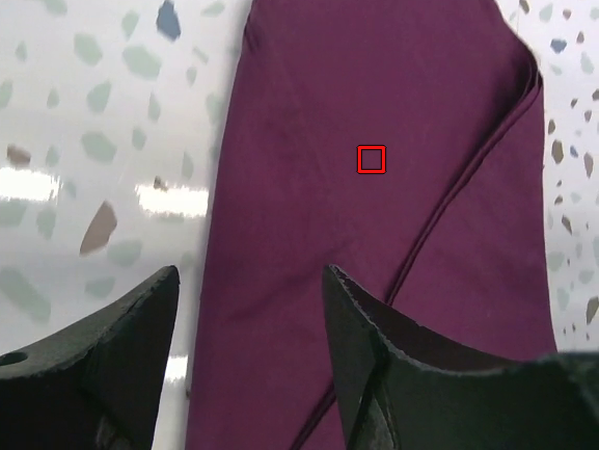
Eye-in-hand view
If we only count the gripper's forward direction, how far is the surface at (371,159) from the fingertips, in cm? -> 11.1
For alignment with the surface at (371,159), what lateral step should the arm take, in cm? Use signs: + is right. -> +7.1
